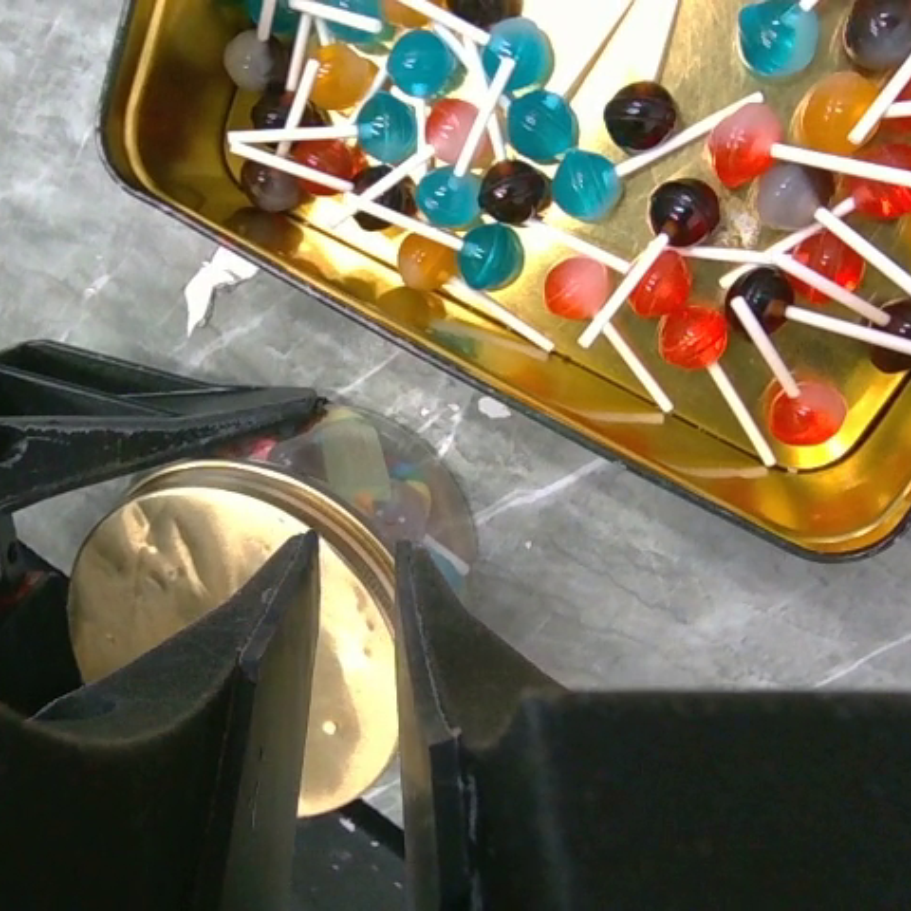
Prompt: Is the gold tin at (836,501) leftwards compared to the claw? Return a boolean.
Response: False

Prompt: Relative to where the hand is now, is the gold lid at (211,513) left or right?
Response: Relative to my fingers, the gold lid at (211,513) is on my left.

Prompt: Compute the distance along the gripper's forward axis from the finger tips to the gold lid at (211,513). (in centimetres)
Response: The gripper's remaining advance to be level with the gold lid at (211,513) is 1.6 centimetres.

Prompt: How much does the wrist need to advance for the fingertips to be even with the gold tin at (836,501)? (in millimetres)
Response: The along-axis distance from the fingertips to the gold tin at (836,501) works out to 15 millimetres.

